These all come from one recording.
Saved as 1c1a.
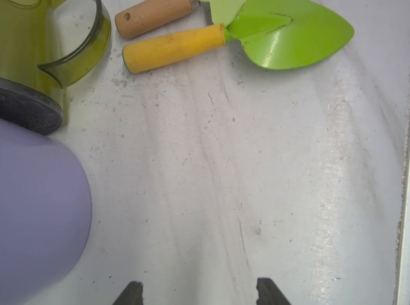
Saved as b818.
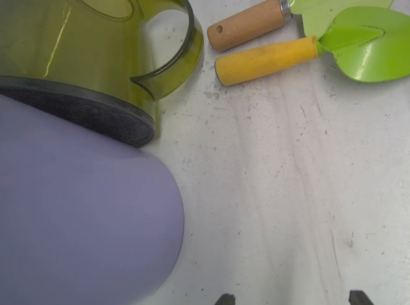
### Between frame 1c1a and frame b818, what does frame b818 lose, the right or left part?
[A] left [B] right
[B] right

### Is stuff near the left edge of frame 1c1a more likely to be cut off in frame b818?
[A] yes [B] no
[B] no

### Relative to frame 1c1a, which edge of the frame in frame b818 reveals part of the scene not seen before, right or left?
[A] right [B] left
[B] left

